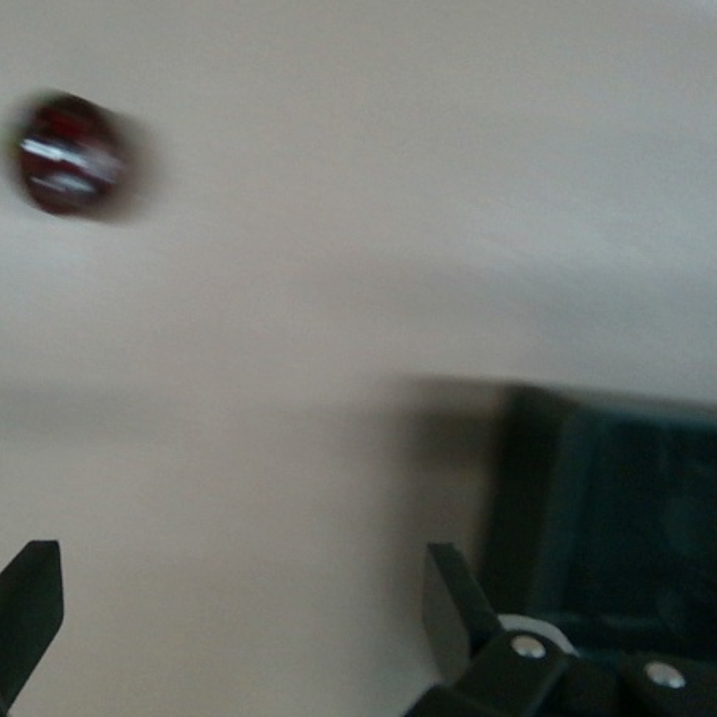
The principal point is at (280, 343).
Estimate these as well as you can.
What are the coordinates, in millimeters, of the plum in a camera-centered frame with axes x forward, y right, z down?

(298, -104, -92)

